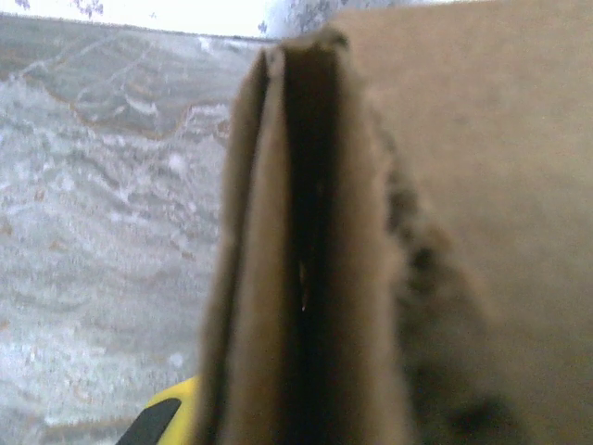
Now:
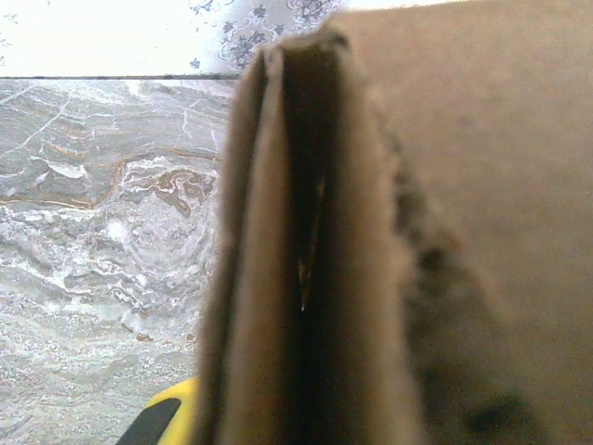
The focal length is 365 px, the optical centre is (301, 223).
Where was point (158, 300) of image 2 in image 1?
[204, 226]
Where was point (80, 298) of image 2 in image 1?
[138, 214]
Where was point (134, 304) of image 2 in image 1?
[183, 226]
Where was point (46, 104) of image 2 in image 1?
[131, 50]
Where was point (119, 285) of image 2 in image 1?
[172, 207]
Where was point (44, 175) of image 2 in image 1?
[122, 108]
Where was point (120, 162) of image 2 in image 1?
[186, 106]
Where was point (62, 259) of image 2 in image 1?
[128, 178]
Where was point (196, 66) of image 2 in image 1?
[263, 29]
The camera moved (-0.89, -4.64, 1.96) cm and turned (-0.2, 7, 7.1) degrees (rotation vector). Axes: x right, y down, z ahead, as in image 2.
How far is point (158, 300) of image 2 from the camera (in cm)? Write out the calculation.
In image 1: (204, 226)
Lens distortion: small
With the camera's turn undone = (204, 226) rotated by (0.2, -7, -7.1) degrees = (156, 240)
Parallax in y = 240 - 300 = -60 px
Pixels from centre = 240 - 223 = 17 px
Depth = (focal length * move down - pixels from centre * move ahead) / parallax = (365 * (-4.64) - 17 * 1.96) / (-60) = (-1693.6 - 33.32) / (-60) = -1726.92 / (-60) = 28.8 cm
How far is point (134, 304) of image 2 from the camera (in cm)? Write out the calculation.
In image 1: (183, 226)
Lens distortion: small
With the camera's turn undone = (183, 226) rotated by (0.2, -7, -7.1) degrees = (133, 243)
Parallax in y = 243 - 304 = -61 px
Pixels from centre = 243 - 223 = 20 px
Depth = (focal length * move down - pixels from centre * move ahead) / parallax = (365 * (-4.64) - 20 * 1.96) / (-61) = (-1693.6 - 39.2) / (-61) = -1732.8 / (-61) = 28.4 cm
